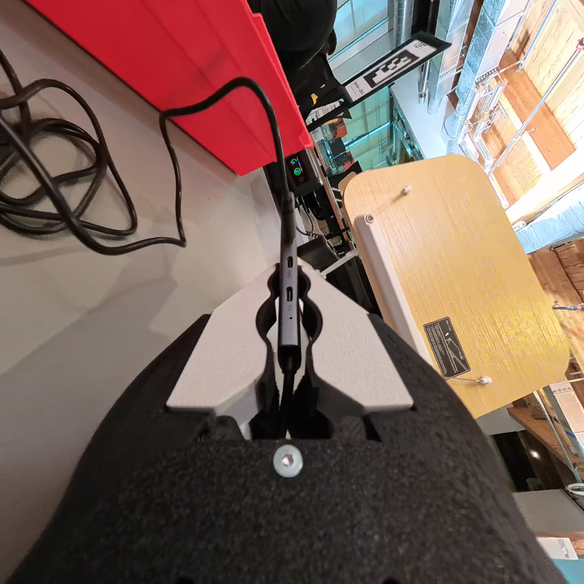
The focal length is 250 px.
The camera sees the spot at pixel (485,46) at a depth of 113 in.
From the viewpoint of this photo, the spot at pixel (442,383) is 3 in away.
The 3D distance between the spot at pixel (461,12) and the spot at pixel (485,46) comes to 27 in.
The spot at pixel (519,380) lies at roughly 12 in from the camera.
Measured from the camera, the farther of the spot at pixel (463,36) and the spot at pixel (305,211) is the spot at pixel (463,36).
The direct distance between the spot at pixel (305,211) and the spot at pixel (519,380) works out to 22 in.
